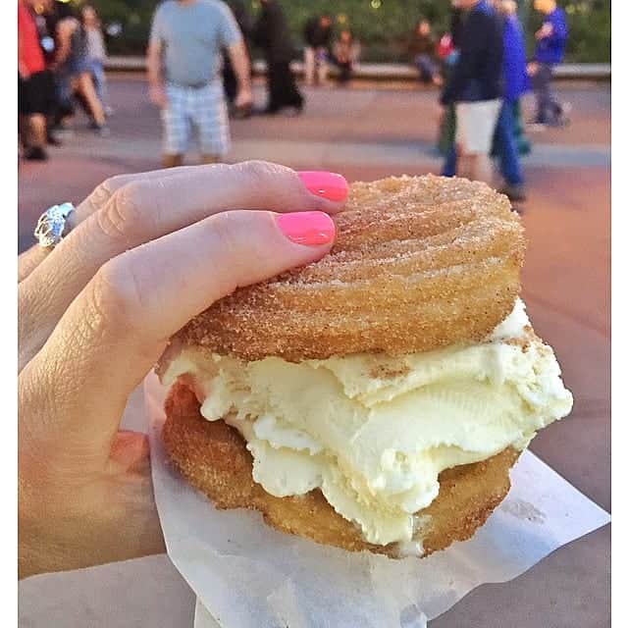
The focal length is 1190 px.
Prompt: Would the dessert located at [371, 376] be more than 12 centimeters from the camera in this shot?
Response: yep

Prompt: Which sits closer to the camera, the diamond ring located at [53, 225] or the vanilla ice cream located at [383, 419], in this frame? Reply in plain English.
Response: Comparing the diamond ring located at [53, 225] and the vanilla ice cream located at [383, 419], the smaller distance from the camera belongs to the vanilla ice cream.

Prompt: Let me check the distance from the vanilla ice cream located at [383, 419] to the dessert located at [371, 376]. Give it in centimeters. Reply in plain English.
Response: Taking depth into account, the vanilla ice cream located at [383, 419] and the dessert located at [371, 376] are 1.2 centimeters apart.

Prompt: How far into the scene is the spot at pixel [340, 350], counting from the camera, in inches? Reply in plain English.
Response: The spot at pixel [340, 350] has a depth from the camera of 11.9 inches.

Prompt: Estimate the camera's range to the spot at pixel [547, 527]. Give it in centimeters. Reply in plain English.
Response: The spot at pixel [547, 527] appears at a camera distance of 34.8 centimeters.

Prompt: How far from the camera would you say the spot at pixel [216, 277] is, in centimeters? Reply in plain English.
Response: In camera coordinates, the spot at pixel [216, 277] has a depth of 30.0 centimeters.

